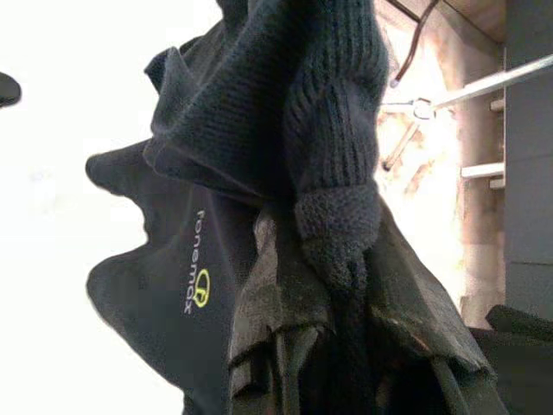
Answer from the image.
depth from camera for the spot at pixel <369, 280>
2.3 in
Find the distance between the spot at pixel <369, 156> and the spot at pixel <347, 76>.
0.6 in
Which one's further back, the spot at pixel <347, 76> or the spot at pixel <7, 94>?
the spot at pixel <7, 94>
